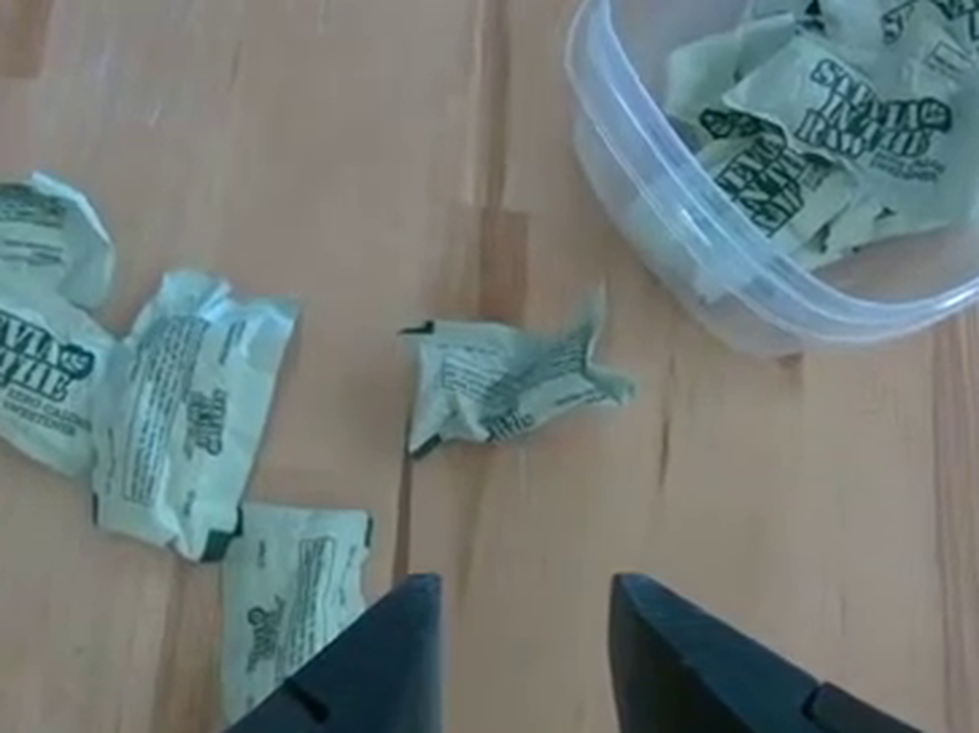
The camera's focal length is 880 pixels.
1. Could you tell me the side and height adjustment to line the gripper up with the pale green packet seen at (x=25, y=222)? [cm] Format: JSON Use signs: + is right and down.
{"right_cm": -9.8, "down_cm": -4.2}
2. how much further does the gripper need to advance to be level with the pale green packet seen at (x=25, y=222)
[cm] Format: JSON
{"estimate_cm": 8.6}
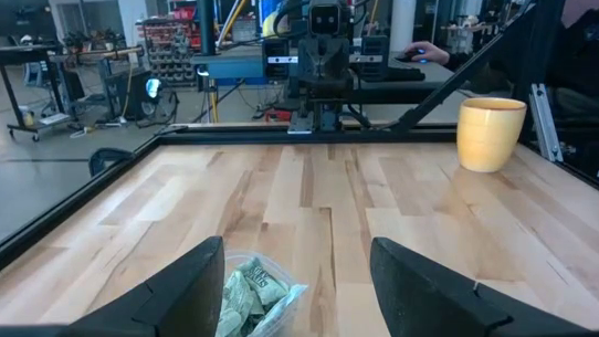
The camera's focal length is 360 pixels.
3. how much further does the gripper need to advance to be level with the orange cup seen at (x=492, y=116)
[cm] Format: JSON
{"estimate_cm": 35.5}
